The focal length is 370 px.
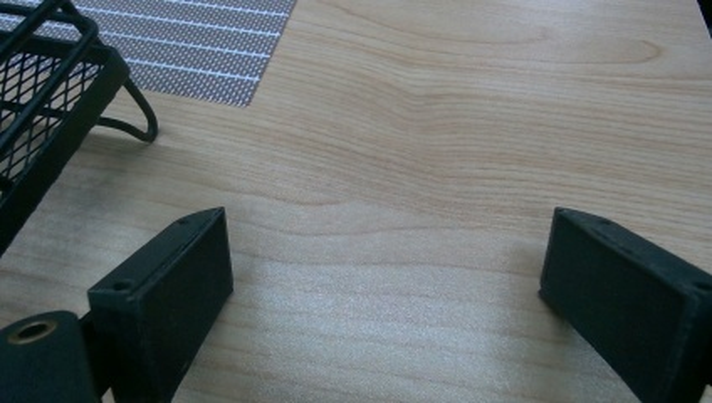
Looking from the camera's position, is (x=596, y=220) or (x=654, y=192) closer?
(x=596, y=220)

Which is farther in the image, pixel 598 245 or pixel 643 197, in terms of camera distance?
pixel 643 197

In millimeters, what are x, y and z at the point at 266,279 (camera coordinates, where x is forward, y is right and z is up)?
(100, -25, -22)

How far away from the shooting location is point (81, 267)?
0.102 m

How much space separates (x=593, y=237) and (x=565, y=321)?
0.036 m

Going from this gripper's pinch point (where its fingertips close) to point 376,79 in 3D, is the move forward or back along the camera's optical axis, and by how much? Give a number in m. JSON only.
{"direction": "forward", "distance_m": 0.024}

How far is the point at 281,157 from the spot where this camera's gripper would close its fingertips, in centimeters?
4.0

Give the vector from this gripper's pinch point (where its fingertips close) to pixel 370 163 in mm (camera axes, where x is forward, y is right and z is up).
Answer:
(6, -4, 19)

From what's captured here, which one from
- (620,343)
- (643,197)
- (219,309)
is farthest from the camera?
(643,197)

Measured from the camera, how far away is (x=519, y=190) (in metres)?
0.114

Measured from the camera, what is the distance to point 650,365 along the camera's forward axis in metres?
0.059

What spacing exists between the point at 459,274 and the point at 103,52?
11.1 centimetres

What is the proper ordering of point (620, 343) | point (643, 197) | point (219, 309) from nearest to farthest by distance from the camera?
point (620, 343), point (219, 309), point (643, 197)

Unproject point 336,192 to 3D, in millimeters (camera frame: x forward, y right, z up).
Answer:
(113, -6, 3)

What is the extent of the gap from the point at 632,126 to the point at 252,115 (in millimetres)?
133

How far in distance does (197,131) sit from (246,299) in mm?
62

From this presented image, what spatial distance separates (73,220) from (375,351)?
0.097m

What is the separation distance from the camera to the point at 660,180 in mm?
116

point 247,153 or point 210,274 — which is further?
point 247,153

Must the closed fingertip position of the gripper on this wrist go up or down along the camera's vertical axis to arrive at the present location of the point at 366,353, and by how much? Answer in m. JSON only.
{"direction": "down", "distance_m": 0.032}

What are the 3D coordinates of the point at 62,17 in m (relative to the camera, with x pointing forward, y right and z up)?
(0.086, -0.069, 0.043)

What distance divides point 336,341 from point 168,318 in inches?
1.74

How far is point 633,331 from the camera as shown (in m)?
0.062

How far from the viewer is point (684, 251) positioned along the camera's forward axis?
0.105 metres

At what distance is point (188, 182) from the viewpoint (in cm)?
11.5

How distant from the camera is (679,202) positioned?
11.2 centimetres

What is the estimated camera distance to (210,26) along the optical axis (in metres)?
0.150
